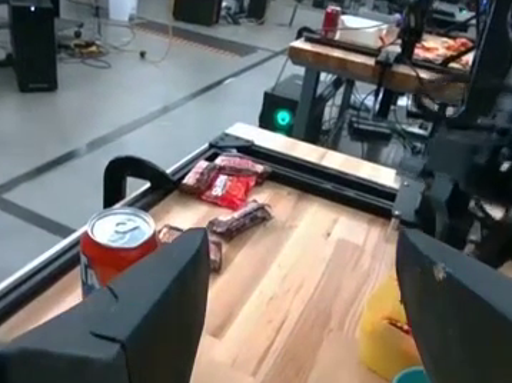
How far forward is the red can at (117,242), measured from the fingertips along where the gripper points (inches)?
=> 9.2 in.
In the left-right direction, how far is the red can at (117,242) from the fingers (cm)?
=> Left: 13.0 cm.
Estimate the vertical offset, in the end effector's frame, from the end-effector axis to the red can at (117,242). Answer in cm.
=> Down: 12.4 cm.
